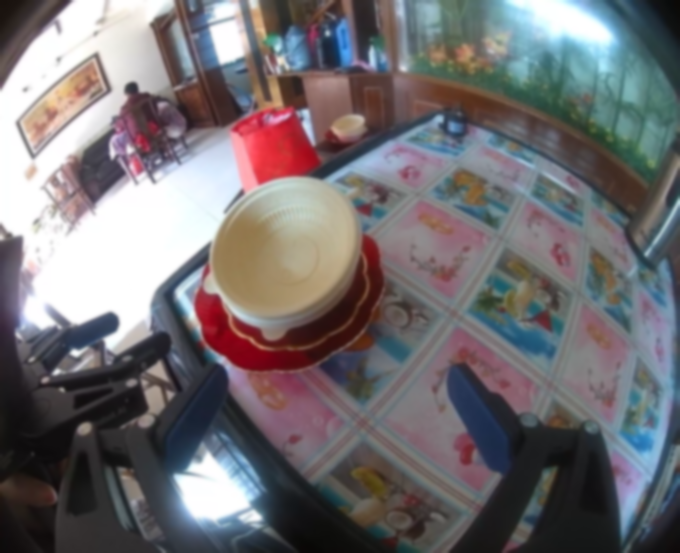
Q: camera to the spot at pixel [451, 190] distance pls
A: About 37.4 centimeters.
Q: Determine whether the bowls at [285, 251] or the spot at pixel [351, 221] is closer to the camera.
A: I'd say the spot at pixel [351, 221].
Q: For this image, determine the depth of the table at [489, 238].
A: I'd estimate 30.8 centimeters.
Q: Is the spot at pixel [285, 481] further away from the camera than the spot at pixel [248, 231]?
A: no
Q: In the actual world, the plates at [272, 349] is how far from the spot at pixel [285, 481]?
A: roughly 12.3 centimeters
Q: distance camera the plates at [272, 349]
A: The plates at [272, 349] sits about 22.8 centimeters away.
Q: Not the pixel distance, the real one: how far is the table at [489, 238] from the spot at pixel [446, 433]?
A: Looks like 25.1 centimeters.
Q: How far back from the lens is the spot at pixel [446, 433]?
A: It's about 19.3 centimeters away.
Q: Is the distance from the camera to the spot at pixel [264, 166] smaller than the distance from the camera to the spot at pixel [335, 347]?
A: no
